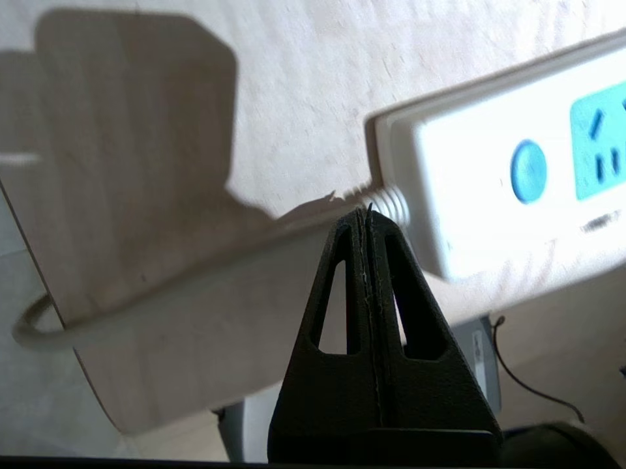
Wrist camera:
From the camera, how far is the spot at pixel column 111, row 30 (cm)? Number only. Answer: 12.2
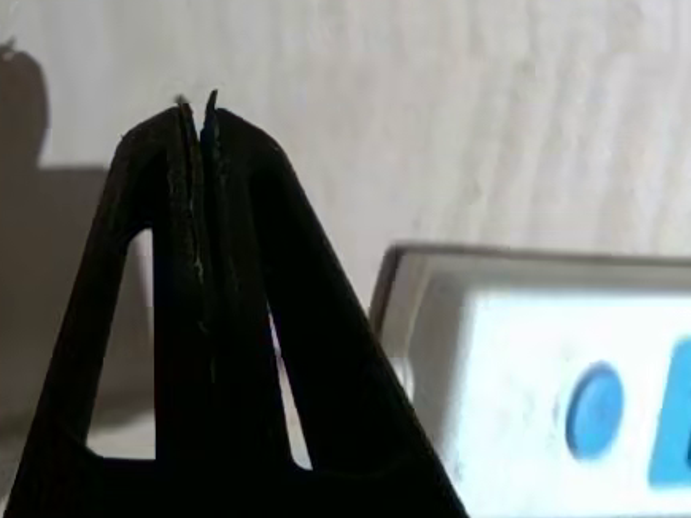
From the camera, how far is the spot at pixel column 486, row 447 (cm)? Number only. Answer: 24.2
